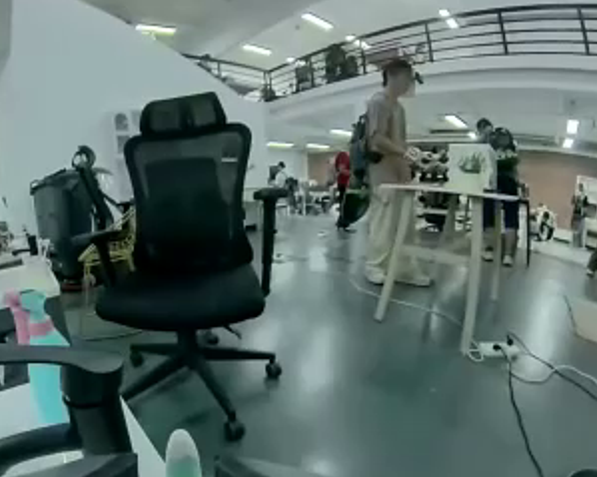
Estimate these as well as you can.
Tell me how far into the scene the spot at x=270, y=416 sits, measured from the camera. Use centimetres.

94.9 centimetres

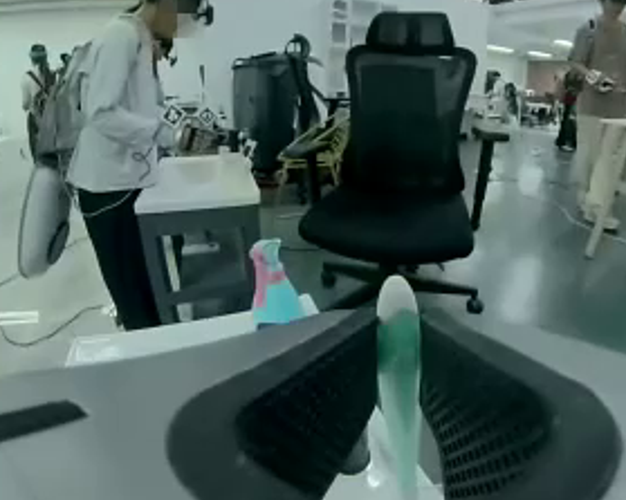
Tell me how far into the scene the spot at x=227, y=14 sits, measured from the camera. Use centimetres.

267.5 centimetres

